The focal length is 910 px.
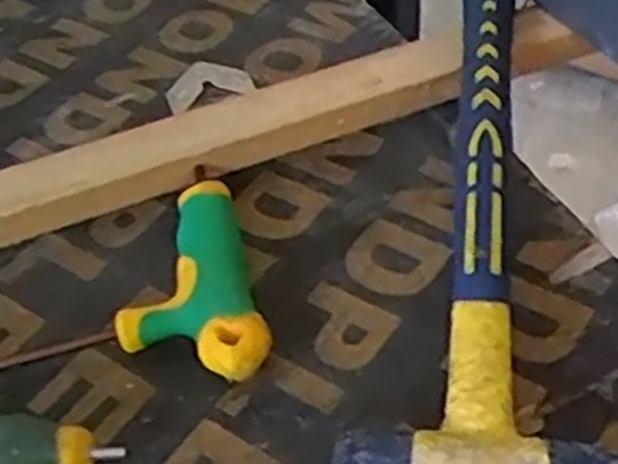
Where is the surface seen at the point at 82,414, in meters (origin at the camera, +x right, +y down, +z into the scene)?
(-0.073, 0.058, 0.297)

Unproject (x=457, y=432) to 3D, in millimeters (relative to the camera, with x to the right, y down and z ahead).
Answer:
(41, 55, 251)

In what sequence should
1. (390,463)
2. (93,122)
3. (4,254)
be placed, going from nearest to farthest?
1. (390,463)
2. (4,254)
3. (93,122)

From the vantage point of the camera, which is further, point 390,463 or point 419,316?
point 419,316

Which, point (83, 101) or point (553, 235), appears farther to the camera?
point (83, 101)

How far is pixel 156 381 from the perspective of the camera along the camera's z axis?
302 millimetres

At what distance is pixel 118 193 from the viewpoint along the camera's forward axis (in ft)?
1.157

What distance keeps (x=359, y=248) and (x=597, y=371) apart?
93mm

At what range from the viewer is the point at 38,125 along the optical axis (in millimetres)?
399

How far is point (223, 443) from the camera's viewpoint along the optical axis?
0.928 feet

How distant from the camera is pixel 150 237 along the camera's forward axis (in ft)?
1.139

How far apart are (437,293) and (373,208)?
49 mm

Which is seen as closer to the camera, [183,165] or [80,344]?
[80,344]

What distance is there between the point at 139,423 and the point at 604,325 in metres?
0.155

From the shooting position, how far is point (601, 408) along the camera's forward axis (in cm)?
28.1

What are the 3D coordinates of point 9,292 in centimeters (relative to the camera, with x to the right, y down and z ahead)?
(-10.9, 2.2, 33.4)

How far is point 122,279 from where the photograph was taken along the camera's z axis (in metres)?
0.333

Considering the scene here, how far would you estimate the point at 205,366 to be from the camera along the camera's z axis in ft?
0.967

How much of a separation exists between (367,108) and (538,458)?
17.3 cm

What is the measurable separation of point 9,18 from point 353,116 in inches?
7.92

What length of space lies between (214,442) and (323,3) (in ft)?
0.793

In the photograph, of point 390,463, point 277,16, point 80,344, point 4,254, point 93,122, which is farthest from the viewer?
point 277,16

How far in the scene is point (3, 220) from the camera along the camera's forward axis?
1.119 ft
